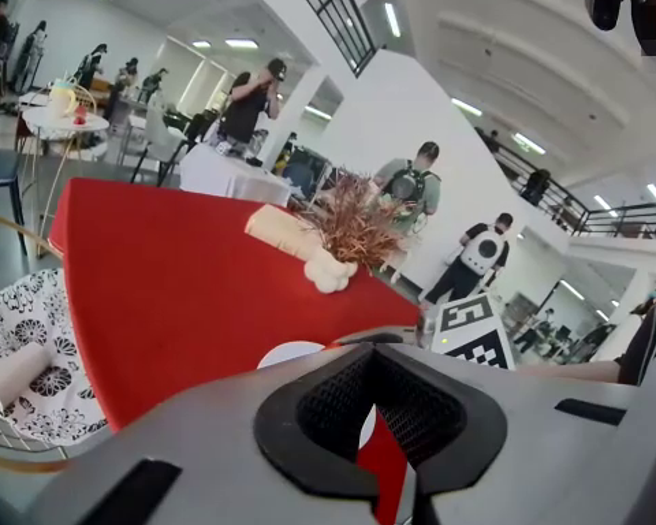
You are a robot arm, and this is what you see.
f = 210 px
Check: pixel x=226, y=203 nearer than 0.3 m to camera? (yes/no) No.
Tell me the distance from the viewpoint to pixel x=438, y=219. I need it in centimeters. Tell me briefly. The distance from the camera to pixel x=438, y=219 is 279.5 cm.
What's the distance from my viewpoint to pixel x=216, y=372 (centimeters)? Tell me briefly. The depth of pixel x=216, y=372 is 20.7 cm.
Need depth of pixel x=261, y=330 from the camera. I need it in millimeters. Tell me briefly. Pixel x=261, y=330 lies at roughly 290 mm from the camera.
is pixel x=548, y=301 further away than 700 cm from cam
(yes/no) No.
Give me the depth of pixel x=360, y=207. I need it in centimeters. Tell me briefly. From the lens, pixel x=360, y=207 is about 37.2 cm away.
